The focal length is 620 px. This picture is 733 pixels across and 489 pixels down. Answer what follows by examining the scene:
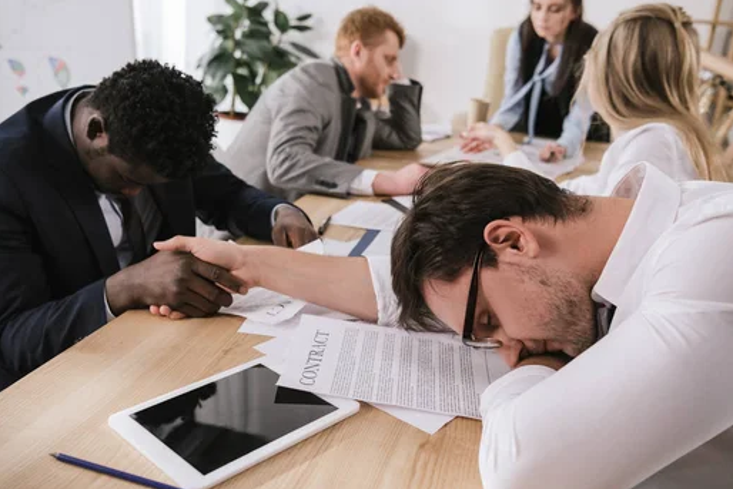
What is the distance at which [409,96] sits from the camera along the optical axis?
8.44 feet

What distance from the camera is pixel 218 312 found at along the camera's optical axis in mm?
1033

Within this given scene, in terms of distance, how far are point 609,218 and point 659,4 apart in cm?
106

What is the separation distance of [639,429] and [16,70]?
2967 mm

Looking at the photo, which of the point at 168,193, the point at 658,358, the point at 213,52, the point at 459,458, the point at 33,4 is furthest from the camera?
the point at 213,52

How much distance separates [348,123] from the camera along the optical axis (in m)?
2.19

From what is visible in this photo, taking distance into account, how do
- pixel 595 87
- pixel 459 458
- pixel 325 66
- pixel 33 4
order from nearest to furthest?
pixel 459 458
pixel 595 87
pixel 325 66
pixel 33 4

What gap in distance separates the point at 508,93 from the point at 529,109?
0.23 metres

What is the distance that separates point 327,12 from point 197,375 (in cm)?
397

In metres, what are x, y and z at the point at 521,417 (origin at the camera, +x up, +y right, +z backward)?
(-0.18, 0.16, -0.65)

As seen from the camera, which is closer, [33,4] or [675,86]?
[675,86]

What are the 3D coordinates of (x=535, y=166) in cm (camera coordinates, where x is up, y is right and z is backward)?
(28, 60, -223)

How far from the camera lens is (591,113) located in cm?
265

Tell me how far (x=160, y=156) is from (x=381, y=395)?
0.58 meters

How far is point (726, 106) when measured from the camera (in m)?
4.04

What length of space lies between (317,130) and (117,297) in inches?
46.0

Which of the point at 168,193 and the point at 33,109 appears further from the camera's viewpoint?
the point at 168,193

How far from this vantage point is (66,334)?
0.98 meters

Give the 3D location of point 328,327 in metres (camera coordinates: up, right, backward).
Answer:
(-0.13, -0.06, -0.98)

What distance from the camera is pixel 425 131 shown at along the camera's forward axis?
2975 mm

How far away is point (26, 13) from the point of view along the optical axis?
270 centimetres

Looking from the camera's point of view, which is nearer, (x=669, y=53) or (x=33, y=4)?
(x=669, y=53)

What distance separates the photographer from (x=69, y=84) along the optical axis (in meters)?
2.97
